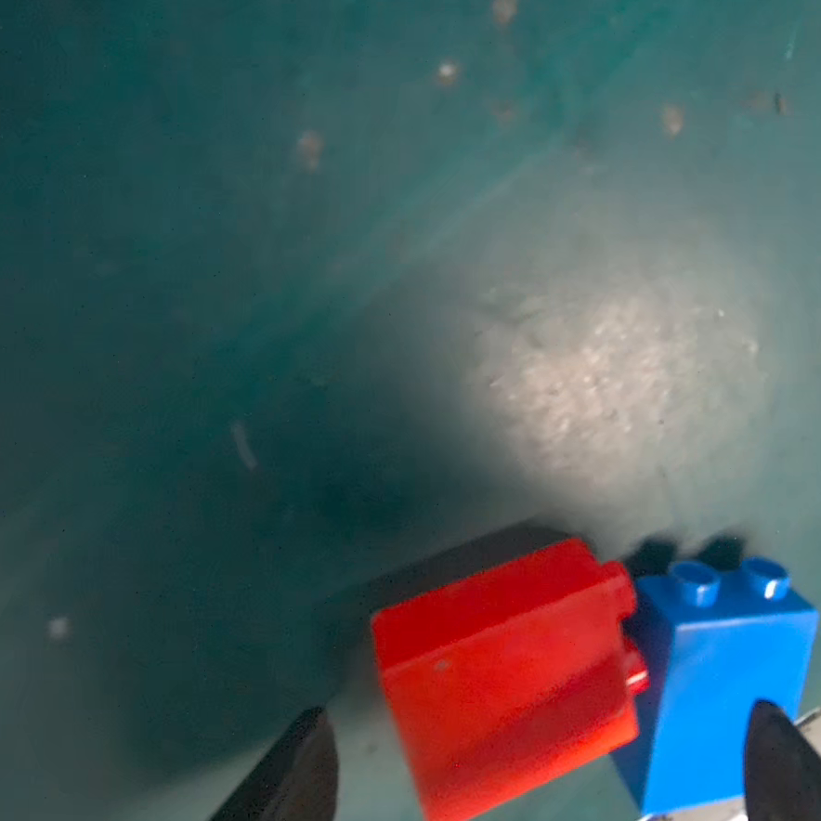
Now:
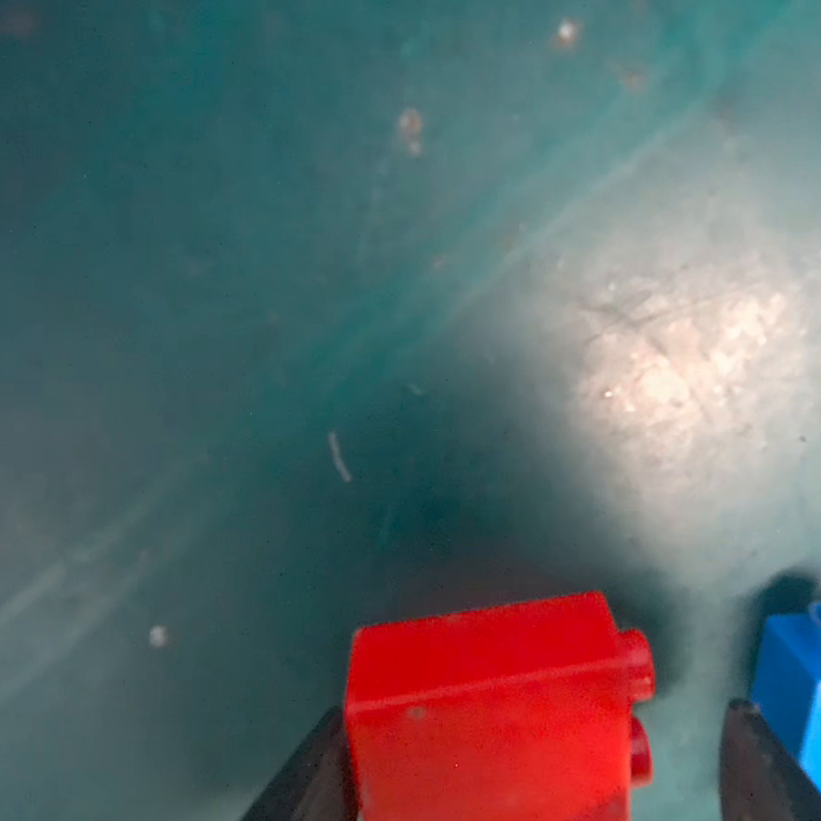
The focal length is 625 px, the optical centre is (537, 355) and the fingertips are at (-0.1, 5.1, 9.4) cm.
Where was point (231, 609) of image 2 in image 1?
[136, 597]
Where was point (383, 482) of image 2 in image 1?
[286, 468]
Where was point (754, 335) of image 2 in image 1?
[616, 332]
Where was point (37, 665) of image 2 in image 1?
out of view
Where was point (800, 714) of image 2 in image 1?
[662, 657]
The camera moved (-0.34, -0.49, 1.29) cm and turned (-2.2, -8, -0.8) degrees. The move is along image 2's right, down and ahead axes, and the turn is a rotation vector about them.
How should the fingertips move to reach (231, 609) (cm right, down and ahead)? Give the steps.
Same point in image 1: (136, 597)
Lens distortion: small
Corrected for the turn = (136, 597) rotated by (2.2, 8, 0.8) degrees = (251, 549)
Disparity in y = 549 − 609 = -60 px
Pixels from centre = 549 − 355 = 194 px
Depth = (focal length × move down − pixels from centre × move ahead) / disparity = (625 × (-0.49) − 194 × 1.29) / (-60) = (-306.25 − 250.26) / (-60) = -556.51 / (-60) = 9.3 cm
Right of the camera ≈ -4.5 cm
Down from the camera ≈ 3.5 cm
From the fingertips = (right, down, depth) − fingertips = (-4.5, 3.5, 9.3) − (-0.1, 5.1, 9.4) = (-4.4, -1.6, -0.1) cm
If I closed now, would that point be between the fingertips? maybe
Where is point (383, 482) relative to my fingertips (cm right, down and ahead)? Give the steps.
Same point in image 1: (286, 468)
Lens distortion: small
Corrected for the turn = (286, 468) rotated by (2.2, 8, 0.8) degrees = (382, 436)
Disparity in y = 436 − 482 = -46 px
Pixels from centre = 436 − 355 = 81 px
Depth = (focal length × move down − pixels from centre × move ahead) / disparity = (625 × (-0.49) − 81 × 1.29) / (-46) = (-306.25 − 104.49) / (-46) = -410.74 / (-46) = 8.9 cm
Right of the camera = (x − centre x) × depth / focal length = (383 − 537) × 8.9 / 625 = -2.2 cm
Down from the camera = (y − centre y) × depth / focal length = (482 − 355) × 8.9 / 625 = 1.8 cm
From the fingertips = (right, down, depth) − fingertips = (-2.2, 1.8, 8.9) − (-0.1, 5.1, 9.4) = (-2.1, -3.3, -0.5) cm
If I closed now, would that point be between the fingertips? no
